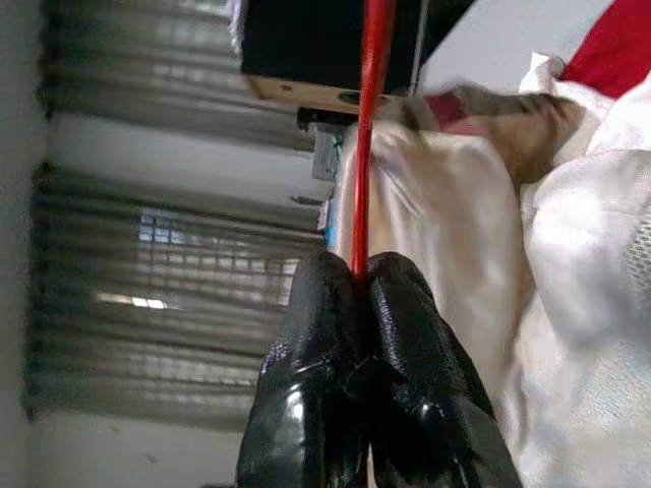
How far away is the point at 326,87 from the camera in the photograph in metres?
0.869

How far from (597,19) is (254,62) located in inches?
27.88

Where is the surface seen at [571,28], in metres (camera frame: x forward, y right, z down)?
(0.293, 0.177, -0.153)

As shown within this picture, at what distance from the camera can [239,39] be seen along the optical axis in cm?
85.8

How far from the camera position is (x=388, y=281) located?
7.6 centimetres

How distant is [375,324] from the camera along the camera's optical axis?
0.229ft

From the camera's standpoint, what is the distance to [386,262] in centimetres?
8.3

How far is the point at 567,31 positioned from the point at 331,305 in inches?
13.03

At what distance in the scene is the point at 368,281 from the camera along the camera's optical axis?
0.260 ft

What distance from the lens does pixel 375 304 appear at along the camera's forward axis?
72mm

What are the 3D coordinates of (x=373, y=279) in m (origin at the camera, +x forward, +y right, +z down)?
(0.078, 0.009, 0.007)

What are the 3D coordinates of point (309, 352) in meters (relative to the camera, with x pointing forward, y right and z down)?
(0.060, -0.002, 0.016)

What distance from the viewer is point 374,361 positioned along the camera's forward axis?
63mm

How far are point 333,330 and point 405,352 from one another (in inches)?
0.45

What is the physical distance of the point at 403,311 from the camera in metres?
0.068

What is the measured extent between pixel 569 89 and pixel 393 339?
0.281 meters
